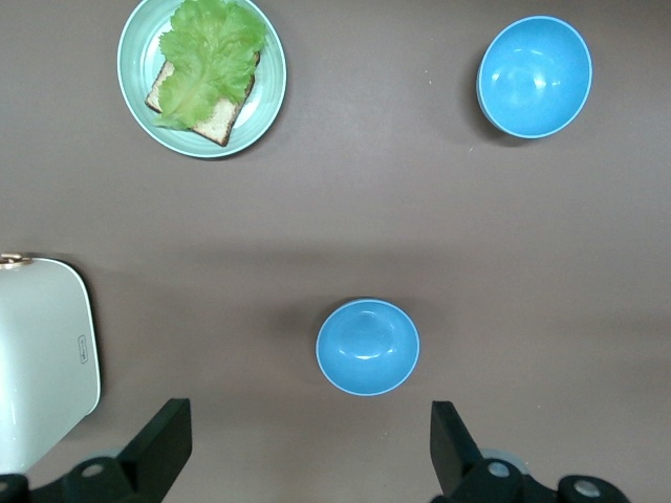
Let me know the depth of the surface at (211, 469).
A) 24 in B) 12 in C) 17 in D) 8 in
A
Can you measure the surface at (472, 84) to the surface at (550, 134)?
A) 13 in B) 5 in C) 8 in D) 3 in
B
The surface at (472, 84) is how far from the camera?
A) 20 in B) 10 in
A
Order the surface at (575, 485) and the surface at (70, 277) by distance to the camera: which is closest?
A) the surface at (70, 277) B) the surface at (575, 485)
B
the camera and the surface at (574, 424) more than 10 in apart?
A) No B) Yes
B
